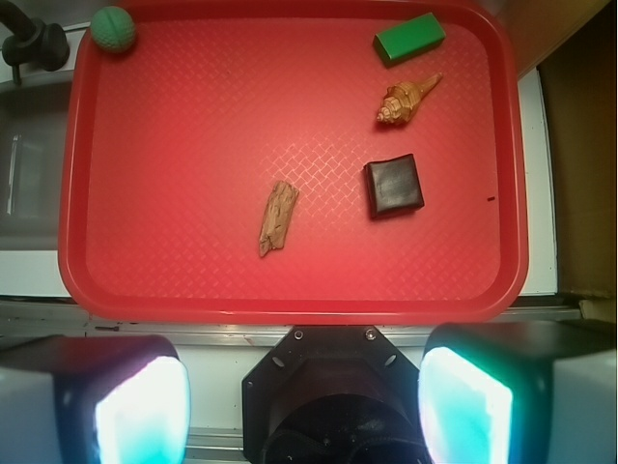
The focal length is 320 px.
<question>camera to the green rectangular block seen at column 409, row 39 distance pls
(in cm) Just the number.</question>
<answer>26.6</answer>
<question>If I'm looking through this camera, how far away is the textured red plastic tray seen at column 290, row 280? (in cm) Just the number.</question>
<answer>26.8</answer>
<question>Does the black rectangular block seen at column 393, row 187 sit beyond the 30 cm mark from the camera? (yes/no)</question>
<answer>No.</answer>
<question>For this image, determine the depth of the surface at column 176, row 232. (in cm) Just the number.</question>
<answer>27.3</answer>
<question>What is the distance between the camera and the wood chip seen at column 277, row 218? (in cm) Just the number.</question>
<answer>25.8</answer>
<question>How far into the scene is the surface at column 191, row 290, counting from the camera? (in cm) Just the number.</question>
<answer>26.9</answer>
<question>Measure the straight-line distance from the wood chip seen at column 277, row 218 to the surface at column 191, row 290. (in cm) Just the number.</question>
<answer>9.6</answer>
